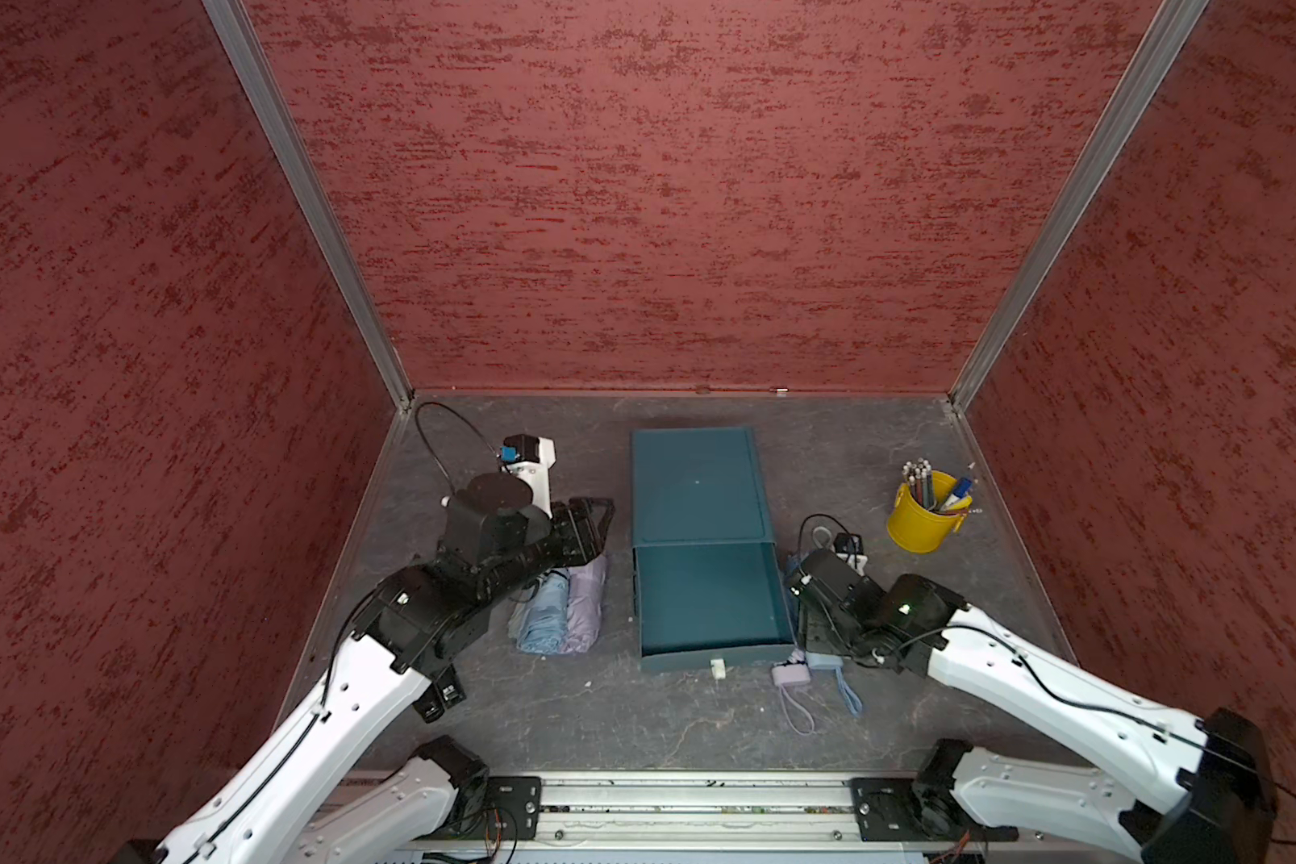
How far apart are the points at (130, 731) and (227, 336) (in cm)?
47.0
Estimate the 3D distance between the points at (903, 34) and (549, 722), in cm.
104.3
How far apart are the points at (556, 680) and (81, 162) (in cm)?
80.0
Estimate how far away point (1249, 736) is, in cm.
41.7
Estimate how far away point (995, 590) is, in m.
0.964
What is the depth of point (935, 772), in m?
0.667
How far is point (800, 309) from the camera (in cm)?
110.5
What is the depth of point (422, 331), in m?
1.149
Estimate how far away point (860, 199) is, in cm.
93.9
